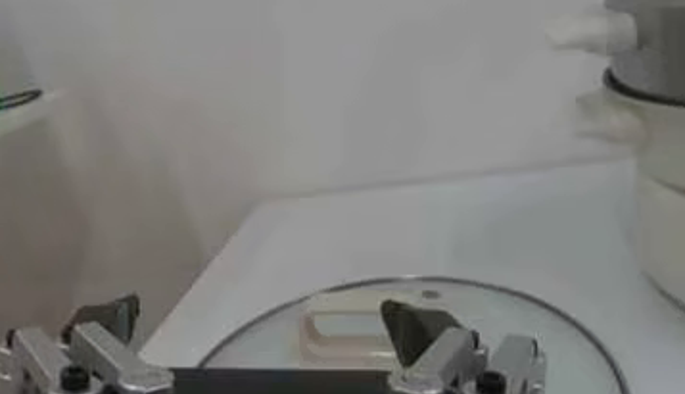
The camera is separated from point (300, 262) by 25.5 inches.
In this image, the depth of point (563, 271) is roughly 21.4 inches.
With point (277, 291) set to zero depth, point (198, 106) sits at 9.3 inches.
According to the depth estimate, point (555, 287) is 20.6 inches from the camera.
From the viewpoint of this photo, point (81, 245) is 38.3 inches away.
